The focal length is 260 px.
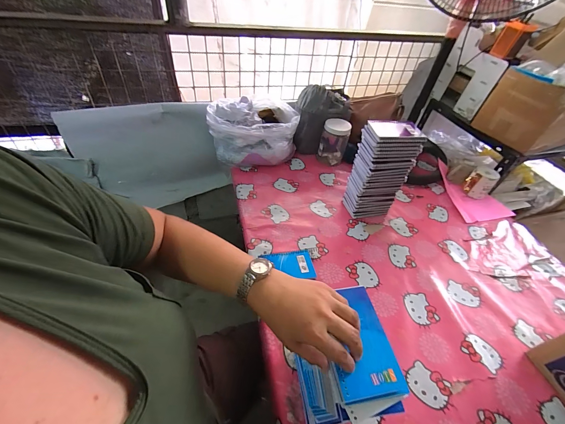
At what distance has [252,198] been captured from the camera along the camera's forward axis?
2.839 feet

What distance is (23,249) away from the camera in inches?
7.84

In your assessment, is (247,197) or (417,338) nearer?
(417,338)

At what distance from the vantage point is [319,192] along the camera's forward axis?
36.31 inches

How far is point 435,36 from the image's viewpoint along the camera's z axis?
1065 millimetres

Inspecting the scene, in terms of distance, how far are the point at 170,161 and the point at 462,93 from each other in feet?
3.963

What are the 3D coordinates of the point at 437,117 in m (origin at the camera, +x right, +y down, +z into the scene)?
(0.832, -0.507, 1.421)

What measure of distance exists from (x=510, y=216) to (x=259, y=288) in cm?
99.7

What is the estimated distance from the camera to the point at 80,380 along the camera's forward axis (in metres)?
0.197

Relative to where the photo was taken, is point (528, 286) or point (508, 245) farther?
point (508, 245)

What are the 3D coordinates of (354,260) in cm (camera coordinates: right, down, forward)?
(20.0, 13.4, 73.0)

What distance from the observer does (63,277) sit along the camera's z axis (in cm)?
21.1

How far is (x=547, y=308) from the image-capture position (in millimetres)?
674

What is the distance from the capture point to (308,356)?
0.314 m

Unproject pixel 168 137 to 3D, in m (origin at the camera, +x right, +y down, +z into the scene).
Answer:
(-0.433, -0.284, 1.007)

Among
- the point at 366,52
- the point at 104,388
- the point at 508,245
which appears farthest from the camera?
the point at 366,52

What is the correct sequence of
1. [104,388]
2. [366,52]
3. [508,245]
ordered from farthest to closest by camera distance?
[366,52], [508,245], [104,388]

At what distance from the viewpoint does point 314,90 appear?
950mm

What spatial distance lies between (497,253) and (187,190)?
44.70 inches

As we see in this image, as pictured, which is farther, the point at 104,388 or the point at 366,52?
the point at 366,52

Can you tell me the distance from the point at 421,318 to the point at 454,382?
0.437 feet

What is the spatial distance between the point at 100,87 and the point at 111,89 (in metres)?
0.029

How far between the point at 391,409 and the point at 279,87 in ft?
3.355
